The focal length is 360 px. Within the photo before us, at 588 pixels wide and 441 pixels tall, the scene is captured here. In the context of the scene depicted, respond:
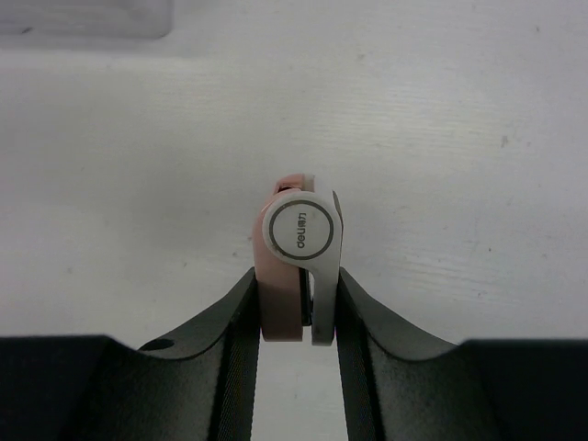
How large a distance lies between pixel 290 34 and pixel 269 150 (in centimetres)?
7.2

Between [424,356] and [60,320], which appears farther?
[60,320]

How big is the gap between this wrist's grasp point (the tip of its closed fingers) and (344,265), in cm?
9.6

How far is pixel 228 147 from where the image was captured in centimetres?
23.5

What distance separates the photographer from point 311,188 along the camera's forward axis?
0.115 m

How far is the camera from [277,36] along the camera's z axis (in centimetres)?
22.2

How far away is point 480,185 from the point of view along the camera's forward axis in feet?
0.741

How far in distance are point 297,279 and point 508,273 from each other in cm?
17.4

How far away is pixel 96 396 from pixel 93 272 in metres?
0.254

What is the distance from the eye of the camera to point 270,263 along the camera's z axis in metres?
0.121

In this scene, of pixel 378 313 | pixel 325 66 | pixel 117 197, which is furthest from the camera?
pixel 117 197

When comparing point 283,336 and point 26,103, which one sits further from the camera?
point 26,103

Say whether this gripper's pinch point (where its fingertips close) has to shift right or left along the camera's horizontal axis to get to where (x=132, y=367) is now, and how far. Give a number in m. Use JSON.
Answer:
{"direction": "left", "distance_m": 0.018}

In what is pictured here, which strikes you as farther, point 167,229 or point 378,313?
point 167,229

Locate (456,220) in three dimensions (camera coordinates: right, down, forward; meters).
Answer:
(0.099, -0.003, 0.230)

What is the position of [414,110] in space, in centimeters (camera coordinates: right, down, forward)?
(7.0, -7.1, 22.2)

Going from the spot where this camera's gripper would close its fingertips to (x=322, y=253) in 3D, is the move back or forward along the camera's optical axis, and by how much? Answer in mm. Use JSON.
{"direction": "back", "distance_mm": 33}

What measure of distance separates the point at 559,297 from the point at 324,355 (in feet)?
0.519

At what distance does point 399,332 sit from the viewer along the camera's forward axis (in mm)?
84

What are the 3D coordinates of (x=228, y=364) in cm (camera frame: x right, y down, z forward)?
(-1.6, 3.0, 7.9)

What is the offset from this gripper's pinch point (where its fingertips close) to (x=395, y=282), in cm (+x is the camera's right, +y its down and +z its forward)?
(6.4, 1.9, 8.9)

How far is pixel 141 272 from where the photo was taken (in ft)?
0.828

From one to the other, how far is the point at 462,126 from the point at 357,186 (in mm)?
74

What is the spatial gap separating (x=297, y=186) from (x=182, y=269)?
0.162 meters

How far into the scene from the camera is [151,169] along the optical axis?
0.791ft

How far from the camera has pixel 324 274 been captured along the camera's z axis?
0.120m

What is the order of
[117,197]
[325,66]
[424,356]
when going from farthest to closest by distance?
[117,197] → [325,66] → [424,356]
